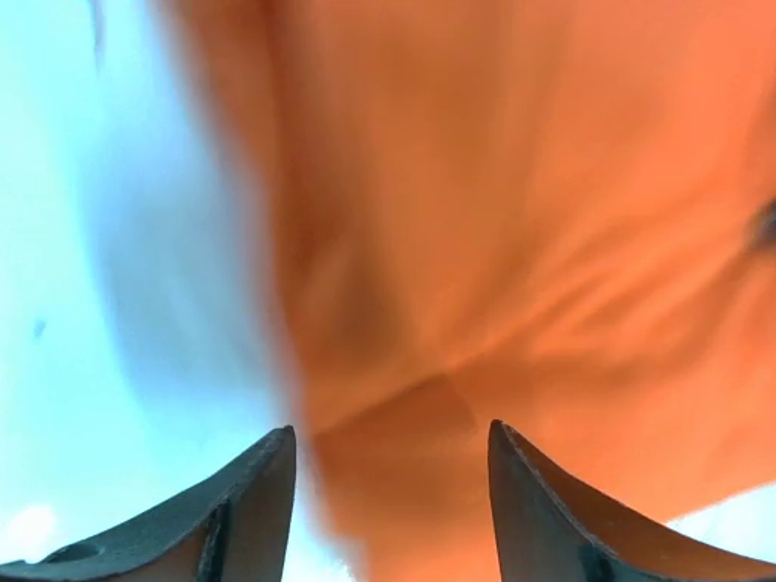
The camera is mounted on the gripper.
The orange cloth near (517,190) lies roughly 7cm from the fingertips.
